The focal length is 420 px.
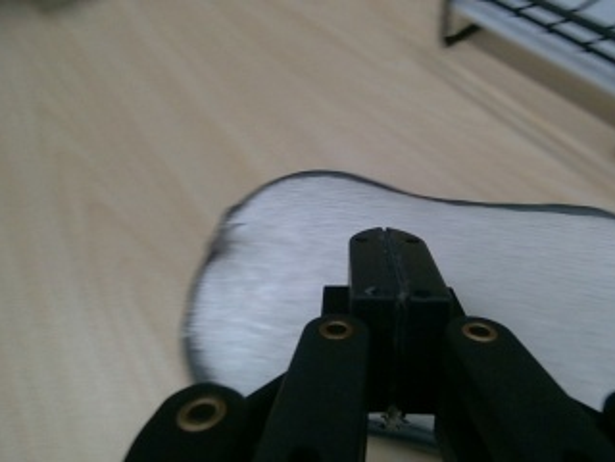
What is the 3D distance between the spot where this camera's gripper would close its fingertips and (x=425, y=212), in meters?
0.064

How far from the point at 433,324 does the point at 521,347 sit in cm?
1.5

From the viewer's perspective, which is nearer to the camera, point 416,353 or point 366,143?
point 416,353

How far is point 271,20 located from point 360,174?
0.131 metres

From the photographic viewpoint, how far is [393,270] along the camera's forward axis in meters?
0.084

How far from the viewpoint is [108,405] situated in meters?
0.146

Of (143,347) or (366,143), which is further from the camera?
(366,143)

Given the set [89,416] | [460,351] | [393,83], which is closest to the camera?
[460,351]

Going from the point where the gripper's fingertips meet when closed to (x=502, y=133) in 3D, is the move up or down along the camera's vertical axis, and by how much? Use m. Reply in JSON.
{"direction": "up", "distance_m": 0.050}

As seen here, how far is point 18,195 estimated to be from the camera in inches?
8.07

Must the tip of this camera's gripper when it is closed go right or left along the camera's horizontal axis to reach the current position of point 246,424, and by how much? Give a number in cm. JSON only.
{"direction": "left", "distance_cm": 2.6}

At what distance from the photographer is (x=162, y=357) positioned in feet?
0.498

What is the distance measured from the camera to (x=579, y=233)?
15.0 cm

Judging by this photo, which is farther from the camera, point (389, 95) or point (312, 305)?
point (389, 95)

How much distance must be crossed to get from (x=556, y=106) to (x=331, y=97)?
0.350ft

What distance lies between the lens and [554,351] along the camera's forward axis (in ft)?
0.429

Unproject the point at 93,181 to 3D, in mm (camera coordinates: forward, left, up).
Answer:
(202, 99, 23)

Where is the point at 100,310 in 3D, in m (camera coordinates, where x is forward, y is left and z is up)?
(0.165, 0.078, -0.030)

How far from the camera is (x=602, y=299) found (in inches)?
5.38

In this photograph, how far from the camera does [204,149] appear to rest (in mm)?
203

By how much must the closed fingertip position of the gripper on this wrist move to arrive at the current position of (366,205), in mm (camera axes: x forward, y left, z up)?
(61, -7, 17)

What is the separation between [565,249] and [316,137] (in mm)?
116

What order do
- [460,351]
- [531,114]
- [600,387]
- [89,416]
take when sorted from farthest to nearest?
[531,114] → [89,416] → [600,387] → [460,351]

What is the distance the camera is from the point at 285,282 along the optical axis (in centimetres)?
15.9

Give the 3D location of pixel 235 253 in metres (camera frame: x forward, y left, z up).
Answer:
(0.169, 0.028, -0.009)

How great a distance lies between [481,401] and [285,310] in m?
0.104

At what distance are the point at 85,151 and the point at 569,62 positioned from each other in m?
0.225
